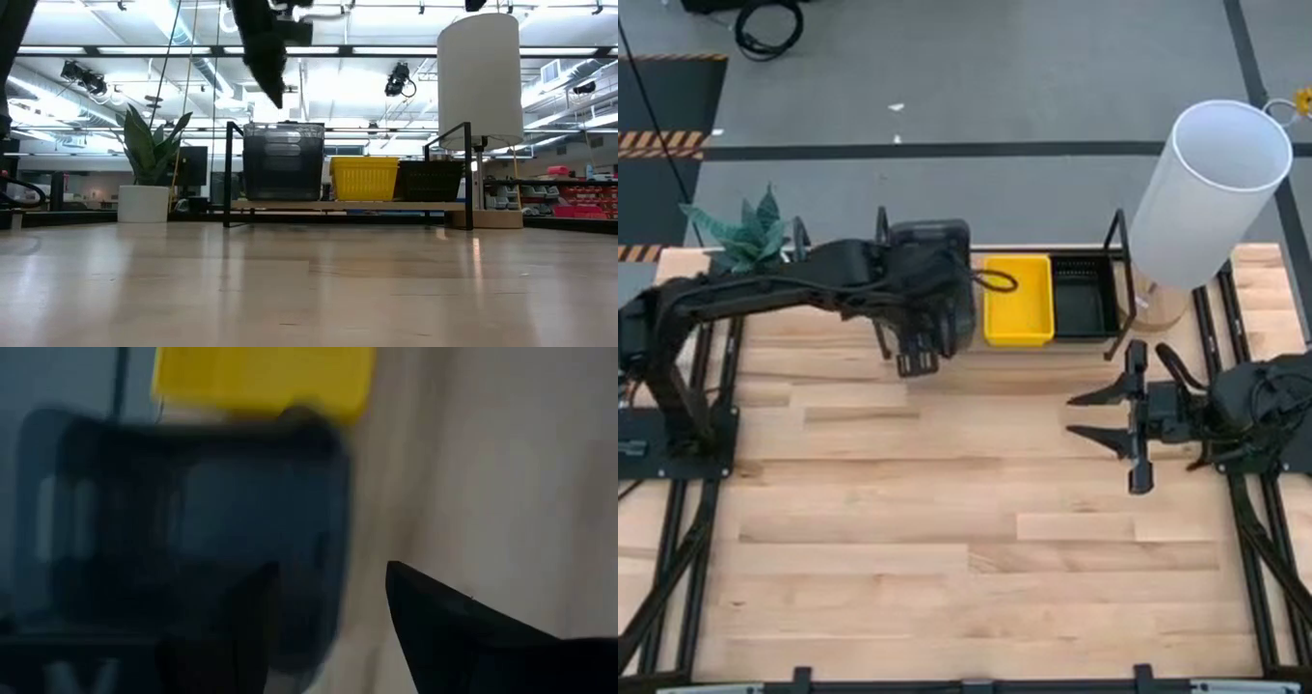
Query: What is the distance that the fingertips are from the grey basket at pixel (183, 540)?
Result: roughly 236 mm
